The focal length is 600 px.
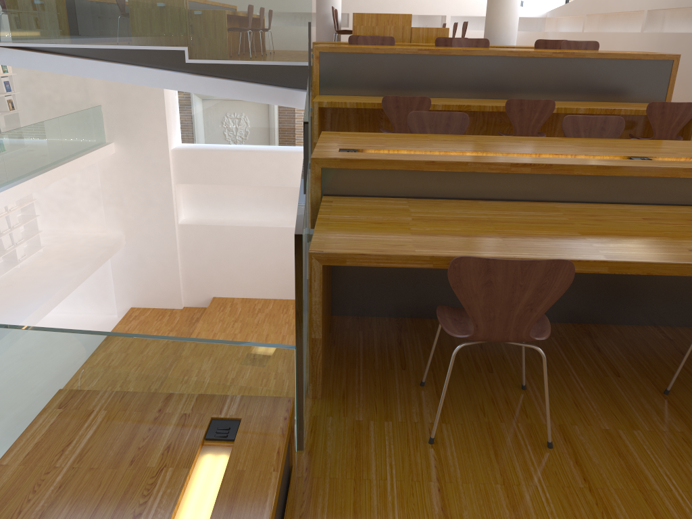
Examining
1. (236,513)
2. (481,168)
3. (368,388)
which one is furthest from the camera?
(481,168)

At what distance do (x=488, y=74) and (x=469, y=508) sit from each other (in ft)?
14.2

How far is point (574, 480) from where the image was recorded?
1917mm

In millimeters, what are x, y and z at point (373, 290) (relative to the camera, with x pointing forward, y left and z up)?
(2932, -134, -154)

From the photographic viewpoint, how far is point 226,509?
1.46m

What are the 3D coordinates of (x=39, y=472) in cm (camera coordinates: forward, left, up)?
(157, 80, -56)

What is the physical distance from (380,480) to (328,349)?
848mm

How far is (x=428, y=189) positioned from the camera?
2797 millimetres

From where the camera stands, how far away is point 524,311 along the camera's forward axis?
191 centimetres

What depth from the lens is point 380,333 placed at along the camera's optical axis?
2.82m

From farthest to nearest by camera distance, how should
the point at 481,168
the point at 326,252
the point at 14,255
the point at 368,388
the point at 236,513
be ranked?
the point at 14,255, the point at 481,168, the point at 368,388, the point at 326,252, the point at 236,513

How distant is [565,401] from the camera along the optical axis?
2330 millimetres

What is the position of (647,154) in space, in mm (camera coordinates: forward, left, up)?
(2988, -1501, 524)

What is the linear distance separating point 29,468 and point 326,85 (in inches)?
173

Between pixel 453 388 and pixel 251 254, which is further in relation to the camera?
pixel 251 254

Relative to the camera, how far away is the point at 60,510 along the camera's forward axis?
1.45m

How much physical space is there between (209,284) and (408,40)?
7.95 m

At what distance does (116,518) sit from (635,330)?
8.06ft

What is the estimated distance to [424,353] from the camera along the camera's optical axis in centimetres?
265

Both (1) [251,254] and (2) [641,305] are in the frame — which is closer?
(2) [641,305]

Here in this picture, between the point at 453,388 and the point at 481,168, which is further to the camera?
the point at 481,168

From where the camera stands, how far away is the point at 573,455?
6.66 feet

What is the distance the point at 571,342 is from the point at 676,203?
2.66 feet
